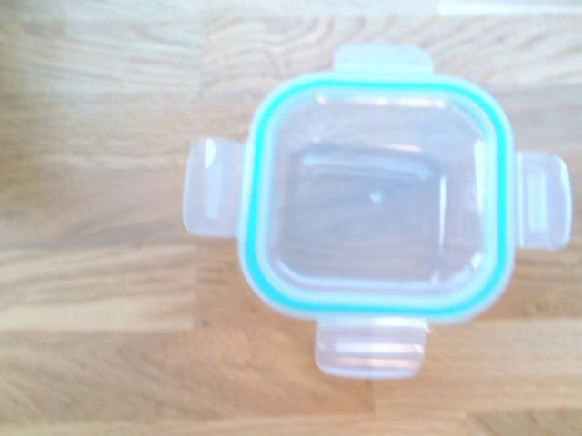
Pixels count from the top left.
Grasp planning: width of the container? Approximately 18.6 centimeters.
